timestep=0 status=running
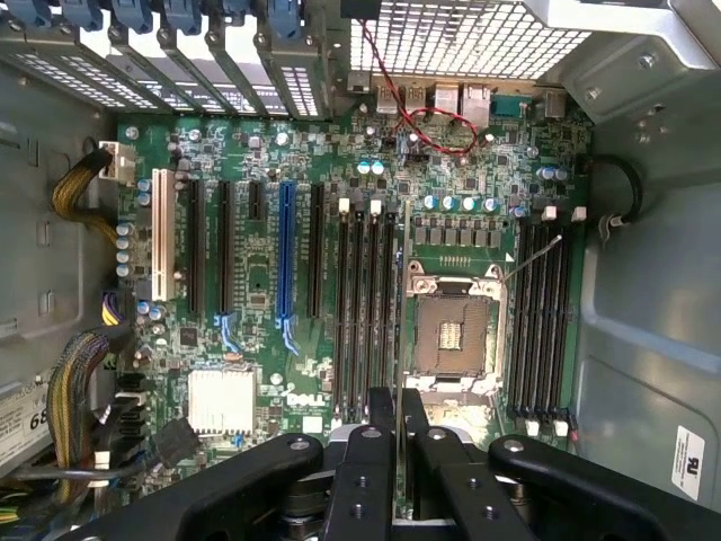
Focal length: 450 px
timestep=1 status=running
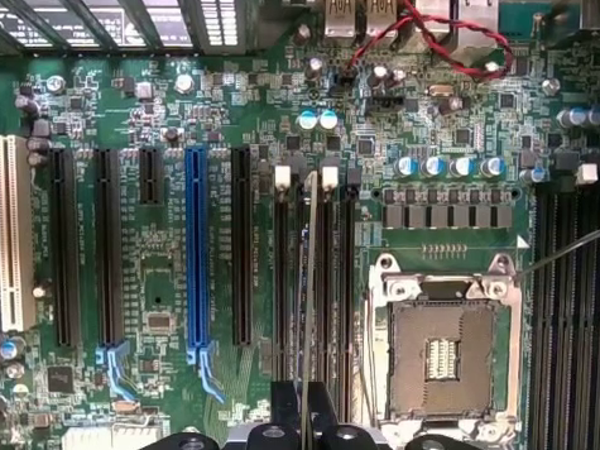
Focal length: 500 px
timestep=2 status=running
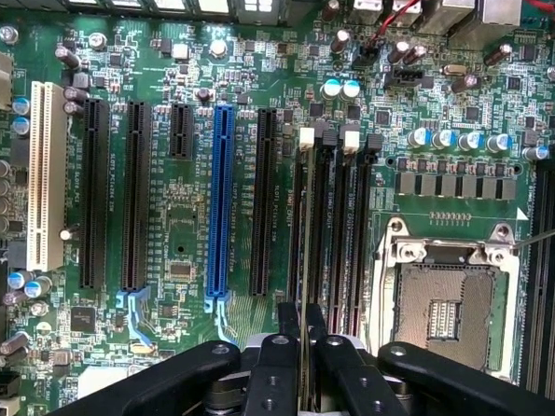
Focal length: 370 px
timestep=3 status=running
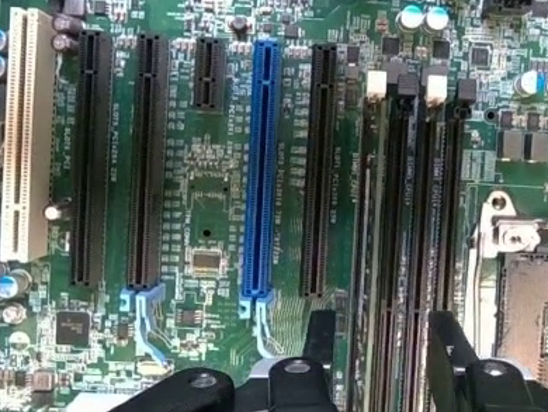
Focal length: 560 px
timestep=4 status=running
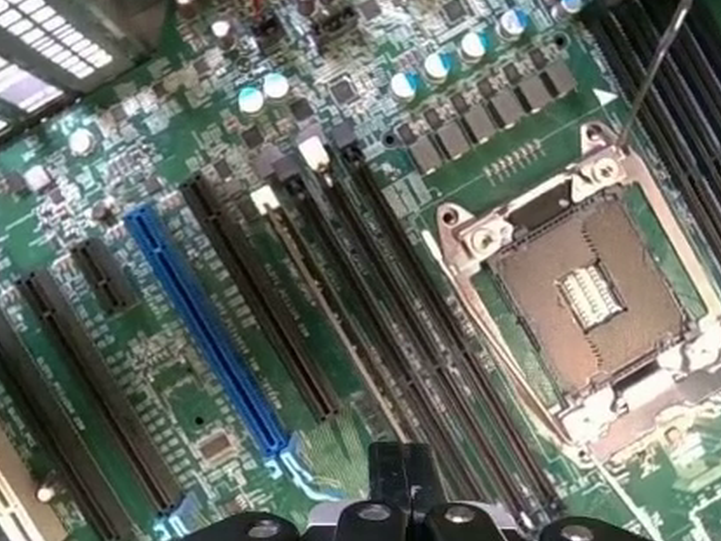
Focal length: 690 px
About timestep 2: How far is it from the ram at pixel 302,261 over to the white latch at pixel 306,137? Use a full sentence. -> The distance from the ram at pixel 302,261 to the white latch at pixel 306,137 is 2.4 inches.
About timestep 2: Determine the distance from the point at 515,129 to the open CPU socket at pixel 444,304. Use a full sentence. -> distance from the point at 515,129 to the open CPU socket at pixel 444,304 is roughly 3.8 inches
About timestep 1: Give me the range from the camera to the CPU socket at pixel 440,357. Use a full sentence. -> The depth of the CPU socket at pixel 440,357 is 9.5 inches.
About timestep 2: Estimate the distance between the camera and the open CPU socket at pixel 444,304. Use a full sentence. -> The range from the camera to the open CPU socket at pixel 444,304 is 7.4 inches.
